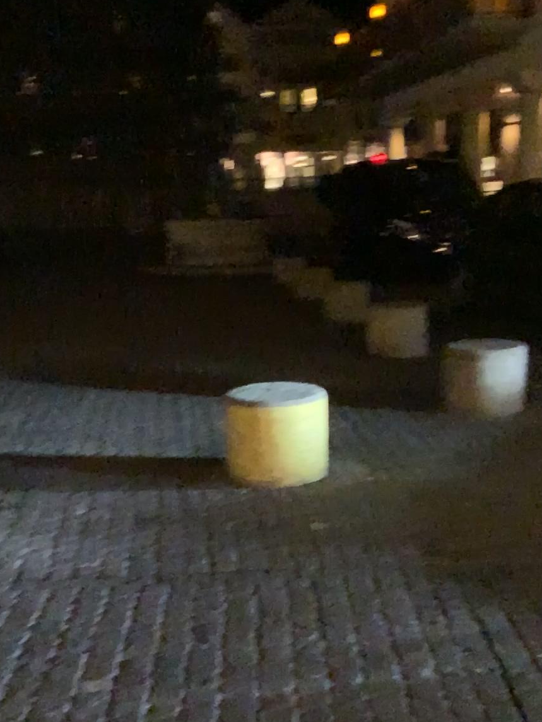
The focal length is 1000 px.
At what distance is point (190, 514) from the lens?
4423mm

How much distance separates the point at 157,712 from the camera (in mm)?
2687

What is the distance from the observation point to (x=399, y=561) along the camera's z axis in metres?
3.81

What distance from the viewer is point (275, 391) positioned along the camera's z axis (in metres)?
4.98

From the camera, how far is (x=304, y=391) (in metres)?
4.98

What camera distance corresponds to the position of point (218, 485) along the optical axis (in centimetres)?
480

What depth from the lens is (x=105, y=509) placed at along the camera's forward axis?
4504 millimetres

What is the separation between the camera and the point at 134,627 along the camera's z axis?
325 centimetres

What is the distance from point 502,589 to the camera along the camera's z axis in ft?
11.5

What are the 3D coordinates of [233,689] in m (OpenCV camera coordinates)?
(-0.11, 0.94, 2.82)
